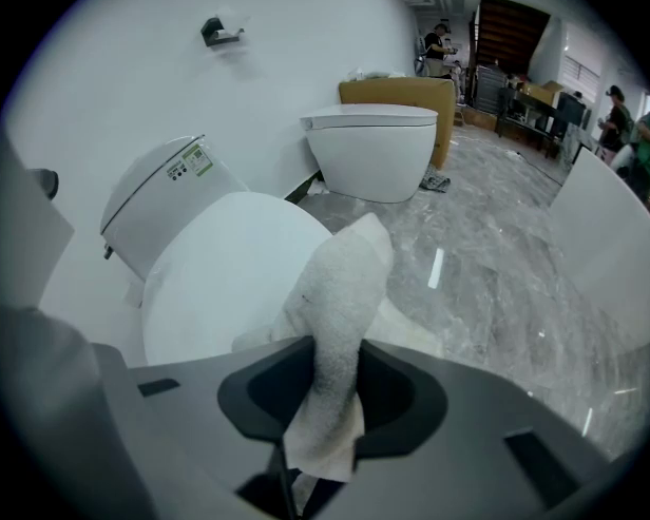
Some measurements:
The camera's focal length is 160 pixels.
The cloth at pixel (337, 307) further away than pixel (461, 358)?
no
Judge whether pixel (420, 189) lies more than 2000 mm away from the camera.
no
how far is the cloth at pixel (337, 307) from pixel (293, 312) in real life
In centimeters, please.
~3.7 cm
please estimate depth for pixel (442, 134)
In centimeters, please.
~76.4 cm
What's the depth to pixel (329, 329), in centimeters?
~9.8 cm
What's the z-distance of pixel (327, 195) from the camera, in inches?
~41.5 in
